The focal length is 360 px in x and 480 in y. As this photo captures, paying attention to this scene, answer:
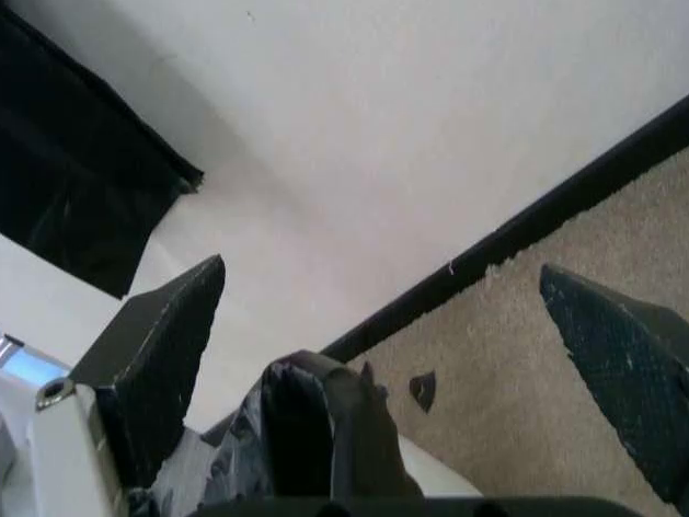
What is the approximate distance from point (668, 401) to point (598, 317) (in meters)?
0.022

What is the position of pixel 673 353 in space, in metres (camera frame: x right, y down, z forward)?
(0.068, 0.015, 0.073)

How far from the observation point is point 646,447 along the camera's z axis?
0.263 feet

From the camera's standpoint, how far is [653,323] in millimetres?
81

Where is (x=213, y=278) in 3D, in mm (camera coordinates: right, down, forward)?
(-41, 5, 109)

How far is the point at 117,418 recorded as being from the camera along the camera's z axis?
68mm

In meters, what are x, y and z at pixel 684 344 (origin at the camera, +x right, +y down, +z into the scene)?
(0.072, 0.014, 0.076)

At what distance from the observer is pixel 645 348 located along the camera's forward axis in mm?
79

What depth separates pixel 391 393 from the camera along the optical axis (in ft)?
2.001

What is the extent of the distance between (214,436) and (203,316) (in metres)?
1.007

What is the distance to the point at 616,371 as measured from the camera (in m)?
0.088

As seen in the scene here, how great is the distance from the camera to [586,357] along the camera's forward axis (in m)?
0.099

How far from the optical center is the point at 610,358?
3.53 inches

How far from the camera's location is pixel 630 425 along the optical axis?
3.33 inches
